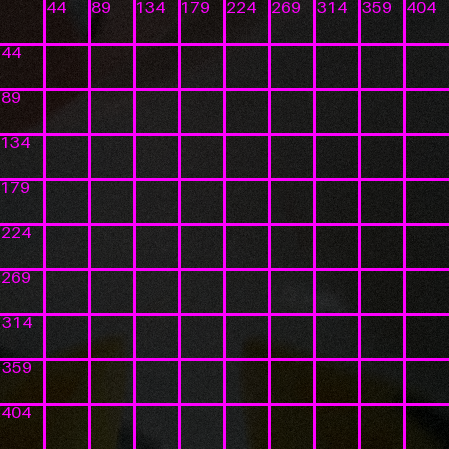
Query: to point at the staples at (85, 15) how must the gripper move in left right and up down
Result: Jog 38 millimeters left and 81 millimeters up.
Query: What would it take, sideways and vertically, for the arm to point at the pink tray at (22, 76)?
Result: 62 millimeters left and 60 millimeters up in the gripper's own frame.
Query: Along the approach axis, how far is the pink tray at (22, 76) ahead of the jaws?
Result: I'd say 82 millimeters.
